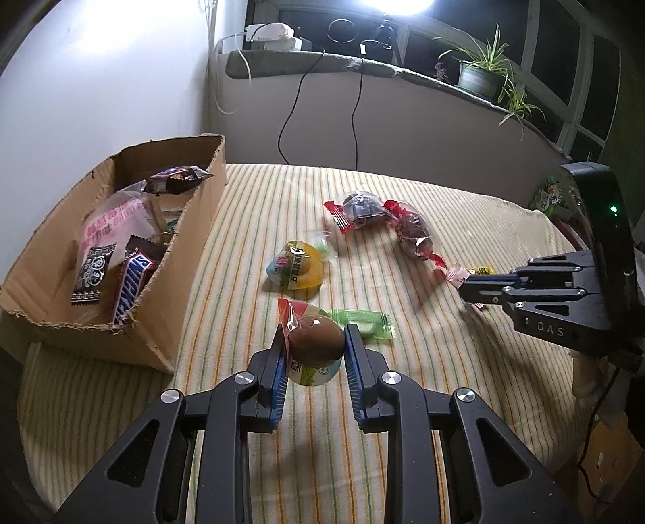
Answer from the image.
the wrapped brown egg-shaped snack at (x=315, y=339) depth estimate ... 3.9 in
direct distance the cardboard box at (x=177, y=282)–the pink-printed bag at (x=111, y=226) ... 3.8 in
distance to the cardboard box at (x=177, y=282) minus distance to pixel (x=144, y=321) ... 1.6 in
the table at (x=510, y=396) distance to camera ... 5.1 in
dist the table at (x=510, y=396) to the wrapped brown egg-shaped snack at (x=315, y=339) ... 6.7 in
